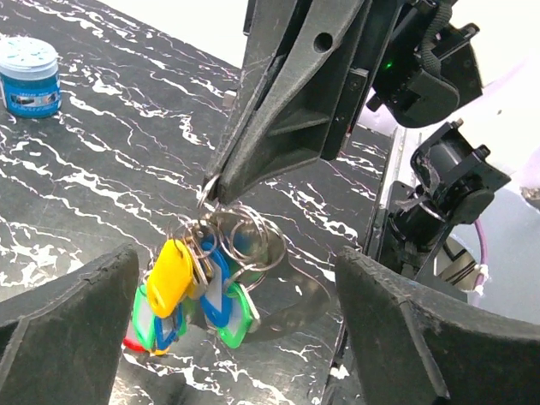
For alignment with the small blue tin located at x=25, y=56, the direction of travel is left.
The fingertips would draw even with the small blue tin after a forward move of 31 centimetres.
